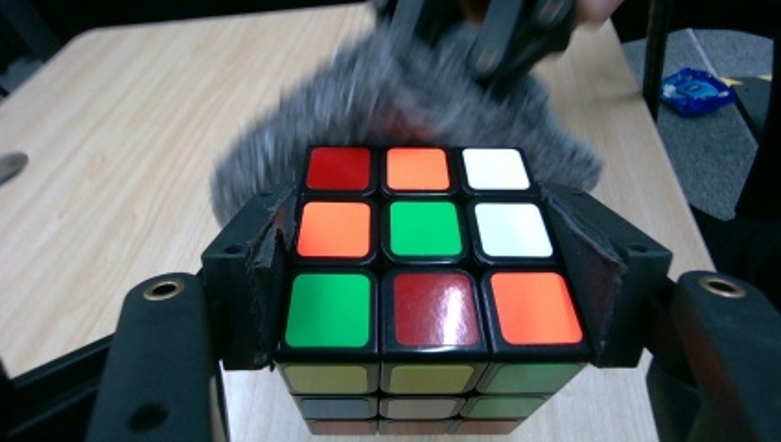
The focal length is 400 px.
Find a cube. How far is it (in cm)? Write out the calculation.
Pixel: (424, 249)
Edge pixels: (286, 290), (570, 290)
Apparent span = 570 - 286 = 284 px
True span ≈ 5.9 cm
Distance = focal length * true span / apparent span = 400 * 5.9 / 284 = 8.3 cm
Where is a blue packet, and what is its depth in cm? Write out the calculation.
Pixel: (695, 91)
Edge pixels: (667, 105), (718, 79)
Apparent span = sqrt((718 - 667)^2 + (105 - 79)^2) = 57 px
True span ≈ 17.2 cm
Distance = focal length * true span / apparent span = 400 * 17.2 / 57 = 120.7 cm
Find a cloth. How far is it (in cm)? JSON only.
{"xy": [406, 102], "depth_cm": 11.9}
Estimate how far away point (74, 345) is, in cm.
22.3
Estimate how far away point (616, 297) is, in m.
0.071
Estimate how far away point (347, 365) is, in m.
0.076
